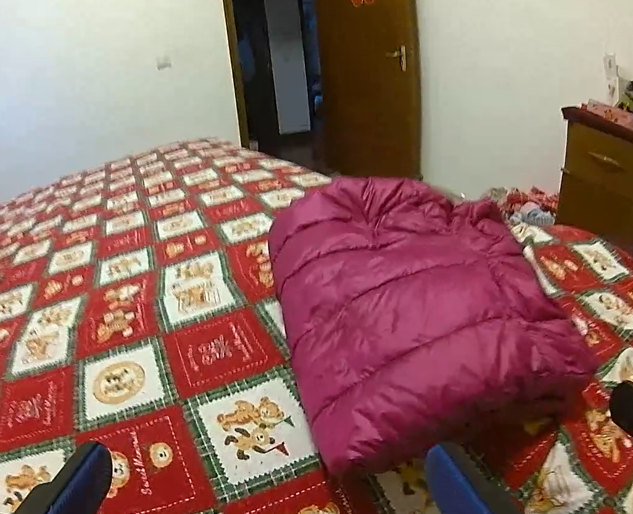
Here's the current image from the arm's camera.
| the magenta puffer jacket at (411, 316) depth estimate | 24.5 cm |
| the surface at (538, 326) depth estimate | 22.8 cm |
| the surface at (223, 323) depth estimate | 36.7 cm |
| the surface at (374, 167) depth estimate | 272.6 cm |
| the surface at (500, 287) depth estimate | 26.1 cm |
